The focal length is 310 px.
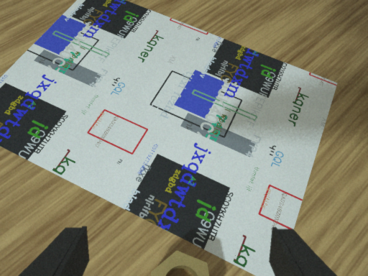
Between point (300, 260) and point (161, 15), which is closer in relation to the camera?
point (300, 260)

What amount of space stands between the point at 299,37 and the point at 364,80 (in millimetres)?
83

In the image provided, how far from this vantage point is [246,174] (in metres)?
0.27

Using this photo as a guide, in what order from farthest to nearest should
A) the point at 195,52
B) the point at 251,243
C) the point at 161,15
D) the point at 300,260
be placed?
the point at 161,15 > the point at 195,52 > the point at 251,243 > the point at 300,260

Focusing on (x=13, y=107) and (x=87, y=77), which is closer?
(x=13, y=107)

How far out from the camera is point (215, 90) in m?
0.31

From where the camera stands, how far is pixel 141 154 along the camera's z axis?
0.27 meters

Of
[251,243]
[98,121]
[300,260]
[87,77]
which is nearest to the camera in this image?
[300,260]

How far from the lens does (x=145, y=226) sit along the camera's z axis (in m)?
0.24

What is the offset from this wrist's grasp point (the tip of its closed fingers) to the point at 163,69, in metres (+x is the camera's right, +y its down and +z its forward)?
(-0.019, -0.109, 0.197)

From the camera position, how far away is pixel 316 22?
14.32 inches

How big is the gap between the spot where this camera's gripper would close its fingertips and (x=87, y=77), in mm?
231

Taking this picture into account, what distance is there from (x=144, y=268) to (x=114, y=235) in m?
0.03

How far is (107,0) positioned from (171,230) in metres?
0.27

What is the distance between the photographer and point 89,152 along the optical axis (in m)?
0.27

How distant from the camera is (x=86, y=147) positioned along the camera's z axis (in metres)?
0.27

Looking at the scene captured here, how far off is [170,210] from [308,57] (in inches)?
8.72

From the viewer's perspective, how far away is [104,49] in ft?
1.06

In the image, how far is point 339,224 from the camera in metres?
0.25

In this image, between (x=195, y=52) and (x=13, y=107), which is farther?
(x=195, y=52)

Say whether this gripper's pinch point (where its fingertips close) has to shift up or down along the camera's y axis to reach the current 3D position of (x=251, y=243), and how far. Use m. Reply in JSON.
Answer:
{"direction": "down", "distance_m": 0.041}

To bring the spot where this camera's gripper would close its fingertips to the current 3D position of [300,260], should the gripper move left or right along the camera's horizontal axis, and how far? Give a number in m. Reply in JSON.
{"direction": "right", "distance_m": 0.038}

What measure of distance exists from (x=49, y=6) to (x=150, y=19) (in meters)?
0.11

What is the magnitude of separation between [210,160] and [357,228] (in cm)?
13.0

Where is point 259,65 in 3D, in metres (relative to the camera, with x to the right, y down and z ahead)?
(0.078, -0.075, 0.327)

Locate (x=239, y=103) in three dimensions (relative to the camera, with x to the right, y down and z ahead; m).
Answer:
(0.054, -0.033, 0.303)

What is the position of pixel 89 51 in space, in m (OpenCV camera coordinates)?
(-0.097, -0.089, 0.321)
